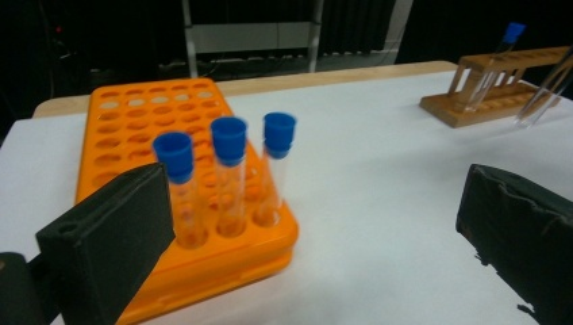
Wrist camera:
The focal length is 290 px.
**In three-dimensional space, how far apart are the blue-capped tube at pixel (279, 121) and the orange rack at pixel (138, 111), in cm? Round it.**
~19 cm

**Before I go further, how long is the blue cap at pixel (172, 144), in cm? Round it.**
~2 cm

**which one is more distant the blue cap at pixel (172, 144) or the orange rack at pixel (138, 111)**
The orange rack

